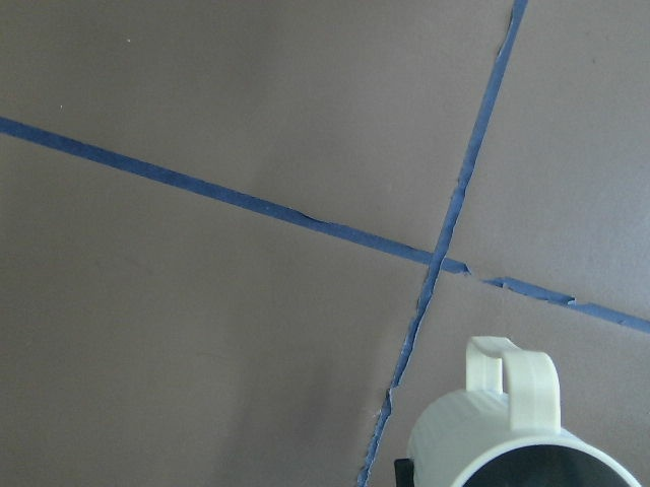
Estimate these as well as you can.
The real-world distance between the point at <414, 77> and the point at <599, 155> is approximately 164 millimeters.
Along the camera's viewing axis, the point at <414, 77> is 343 millimeters out.
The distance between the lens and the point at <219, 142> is 325 millimeters.
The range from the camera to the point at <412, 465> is 221 millimeters.
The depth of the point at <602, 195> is 378 millimeters.
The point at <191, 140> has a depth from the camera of 322 millimeters.
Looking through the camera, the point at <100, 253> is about 320 millimeters away.
